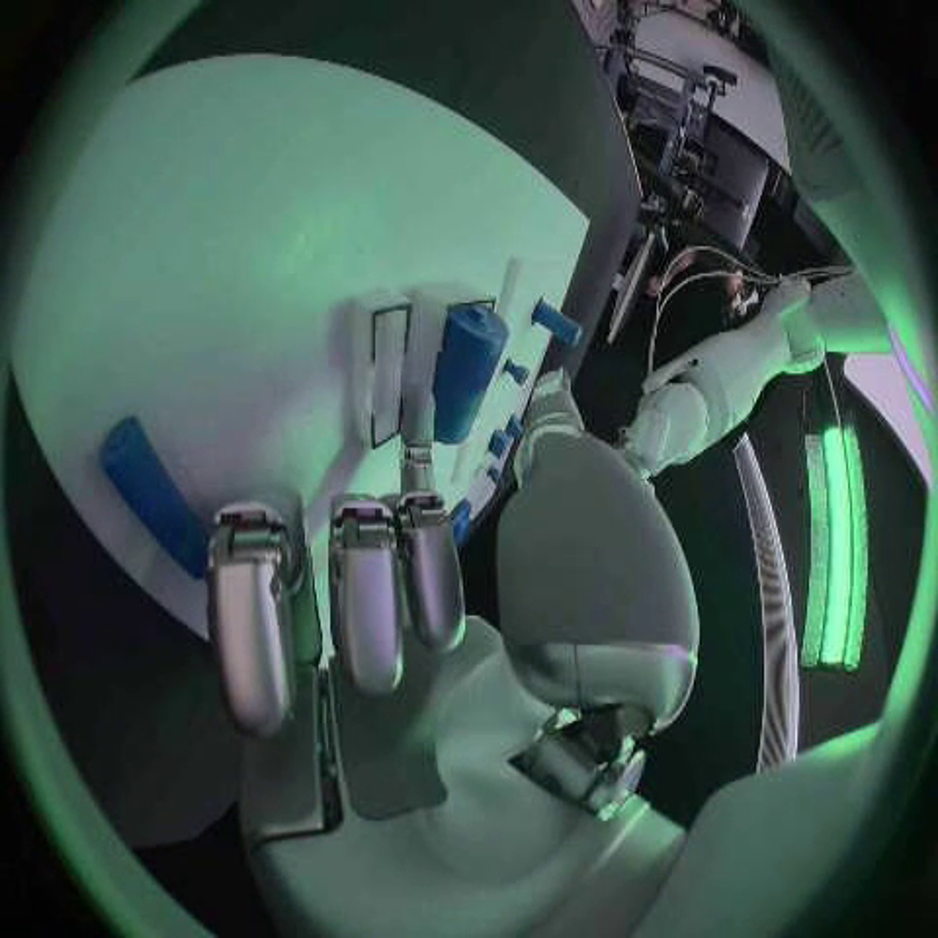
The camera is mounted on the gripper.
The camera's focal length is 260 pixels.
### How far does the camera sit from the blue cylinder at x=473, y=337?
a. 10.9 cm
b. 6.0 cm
a

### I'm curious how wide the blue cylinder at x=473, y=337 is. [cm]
2.7 cm.

